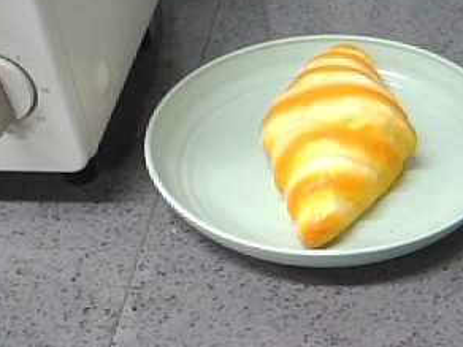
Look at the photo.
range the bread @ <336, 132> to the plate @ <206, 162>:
8.7cm.
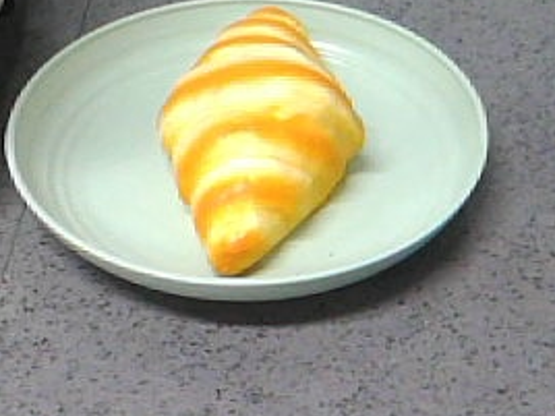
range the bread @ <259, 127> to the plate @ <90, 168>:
8.6cm.
